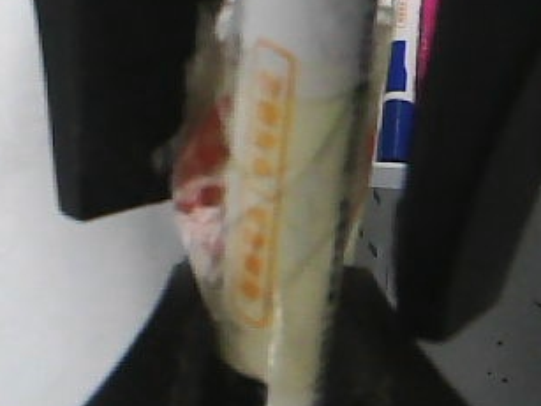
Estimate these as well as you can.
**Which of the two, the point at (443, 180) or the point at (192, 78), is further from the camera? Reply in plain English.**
When the point at (443, 180) and the point at (192, 78) are compared by camera distance, the farther is the point at (192, 78).

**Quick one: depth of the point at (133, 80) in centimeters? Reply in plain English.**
From the viewpoint of this photo, the point at (133, 80) is 10.2 cm away.

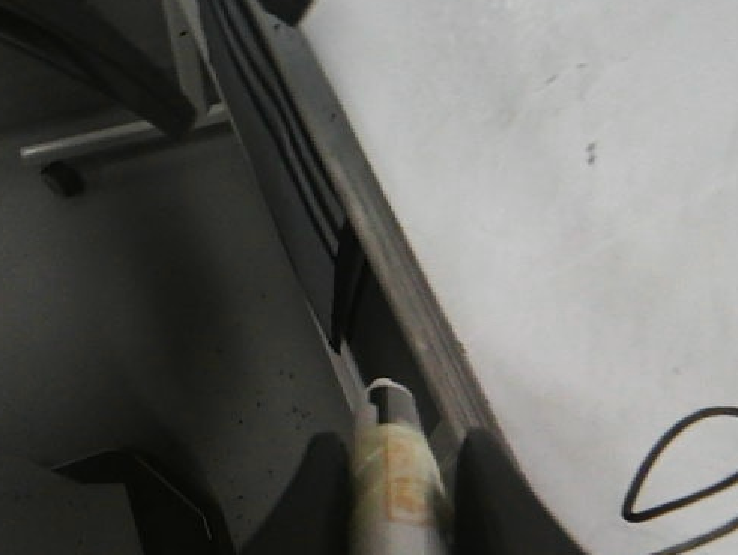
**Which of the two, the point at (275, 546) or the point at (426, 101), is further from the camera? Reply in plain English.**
When the point at (275, 546) and the point at (426, 101) are compared by camera distance, the farther is the point at (426, 101).

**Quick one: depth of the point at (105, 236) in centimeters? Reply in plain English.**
From the viewpoint of this photo, the point at (105, 236) is 131.8 cm away.

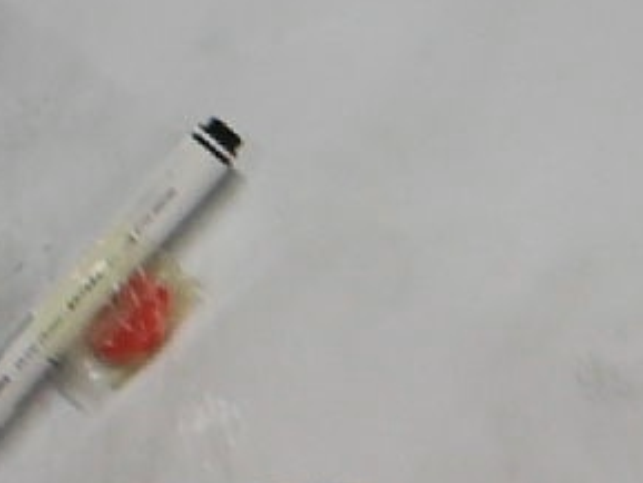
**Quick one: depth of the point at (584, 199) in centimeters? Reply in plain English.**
From the viewpoint of this photo, the point at (584, 199) is 29.6 cm away.

